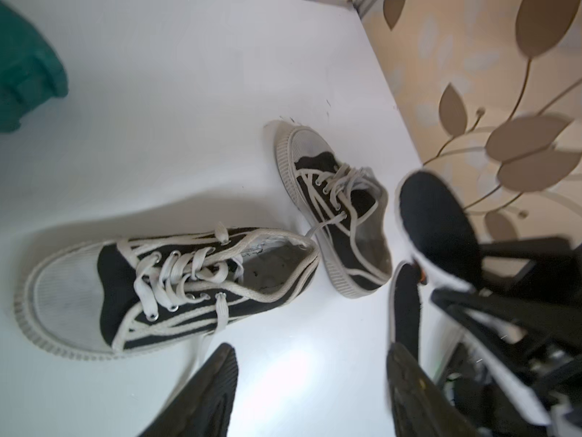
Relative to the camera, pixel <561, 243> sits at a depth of 0.160 m.
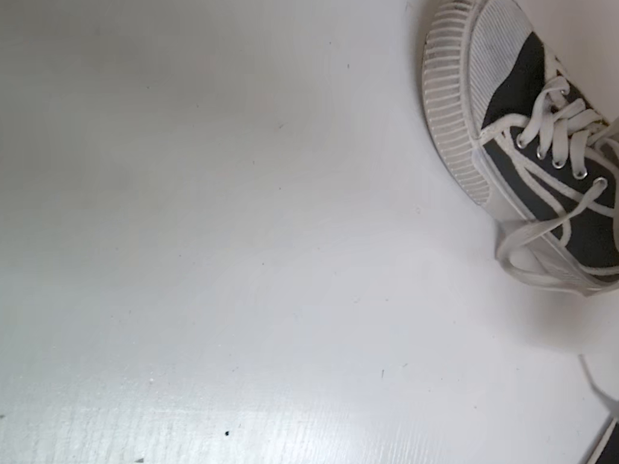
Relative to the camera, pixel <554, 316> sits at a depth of 0.316 m.
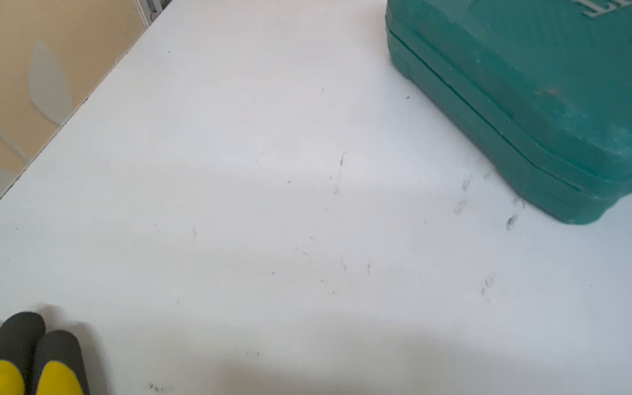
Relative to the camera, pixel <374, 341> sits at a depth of 0.165 m.
